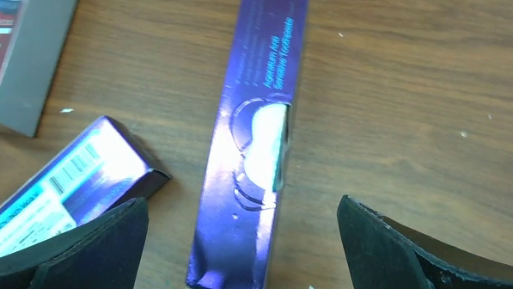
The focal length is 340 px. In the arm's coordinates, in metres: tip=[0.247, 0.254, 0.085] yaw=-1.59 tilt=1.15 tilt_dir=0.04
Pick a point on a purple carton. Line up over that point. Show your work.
Purple carton: pixel (242, 183)
Going straight down, the gripper lands at: (247, 213)
Offset right in the picture ≈ -0.003 m
Offset up in the picture ≈ 0.015 m
Picture right, in the arm's axes = (cos(yaw), sin(yaw)) = (cos(-1.59), sin(-1.59)) = (-0.019, -1.000)
Picture up, in the arm's axes = (-sin(yaw), cos(yaw)) = (1.000, -0.019)
Move = offset right × picture right + offset up × picture up = -0.003 × (-0.019, -1.000) + 0.015 × (1.000, -0.019) = (0.015, 0.003) m
Target = tip + move = (0.247, 0.254) + (0.015, 0.003) = (0.262, 0.257) m
Length of the move = √(0.015² + 0.003²) = 0.015 m
Lined up already (within 0.02 m)? 0.015 < 0.02, so yes
